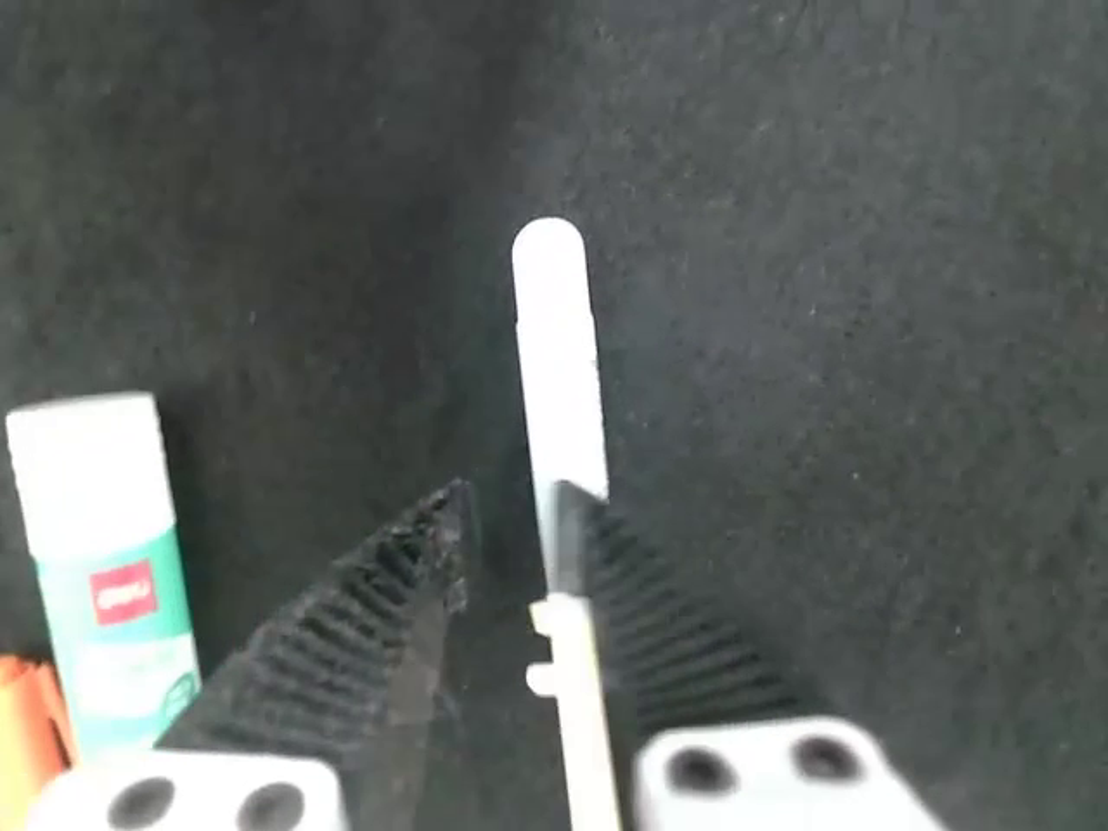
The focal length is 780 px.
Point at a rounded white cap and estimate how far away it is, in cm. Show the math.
Pixel: (87, 454)
Opposite edges: (78, 399), (103, 554)
Apparent size = √((103 − 78)² + (554 − 399)²) = 157 px
True size ≈ 2.4 cm
Depth = focal length × true size / apparent size = 780 × 2.4 / 157 = 11.9 cm
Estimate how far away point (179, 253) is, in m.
0.13
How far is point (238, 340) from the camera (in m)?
0.13
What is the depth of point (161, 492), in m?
0.12
